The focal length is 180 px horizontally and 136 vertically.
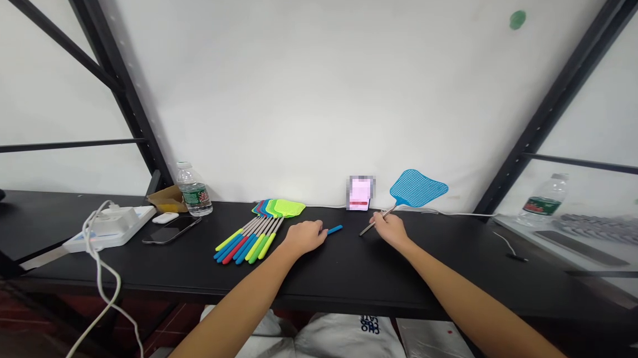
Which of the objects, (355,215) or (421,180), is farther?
(355,215)

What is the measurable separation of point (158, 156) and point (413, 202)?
77.7cm

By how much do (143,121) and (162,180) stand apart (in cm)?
24.4

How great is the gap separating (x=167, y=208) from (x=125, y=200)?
0.277 metres

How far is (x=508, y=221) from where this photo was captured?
1.954 ft

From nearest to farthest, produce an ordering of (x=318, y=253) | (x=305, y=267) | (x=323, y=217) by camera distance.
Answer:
1. (x=305, y=267)
2. (x=318, y=253)
3. (x=323, y=217)

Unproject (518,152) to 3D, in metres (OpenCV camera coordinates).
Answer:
(0.580, -0.102, 0.510)

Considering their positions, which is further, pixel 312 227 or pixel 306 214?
pixel 306 214

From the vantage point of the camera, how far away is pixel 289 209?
585 mm

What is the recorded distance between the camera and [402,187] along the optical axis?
0.400 m

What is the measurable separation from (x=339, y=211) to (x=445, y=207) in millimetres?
383

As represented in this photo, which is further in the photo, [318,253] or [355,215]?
[355,215]

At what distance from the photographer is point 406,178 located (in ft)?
1.300

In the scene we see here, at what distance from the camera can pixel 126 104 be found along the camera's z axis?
1.677 feet

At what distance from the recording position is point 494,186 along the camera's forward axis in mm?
570

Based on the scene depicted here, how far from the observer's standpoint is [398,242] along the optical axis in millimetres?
357

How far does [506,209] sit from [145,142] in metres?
1.227

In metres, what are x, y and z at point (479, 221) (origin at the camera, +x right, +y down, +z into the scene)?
(0.567, 0.199, 0.604)

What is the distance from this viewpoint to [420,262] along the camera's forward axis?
314 mm

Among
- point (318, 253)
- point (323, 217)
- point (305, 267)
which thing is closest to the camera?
point (305, 267)

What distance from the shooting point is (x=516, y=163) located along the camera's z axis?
1.720 ft

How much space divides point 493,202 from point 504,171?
0.145m

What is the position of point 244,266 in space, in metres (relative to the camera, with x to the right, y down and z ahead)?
(-0.155, 0.243, 0.362)
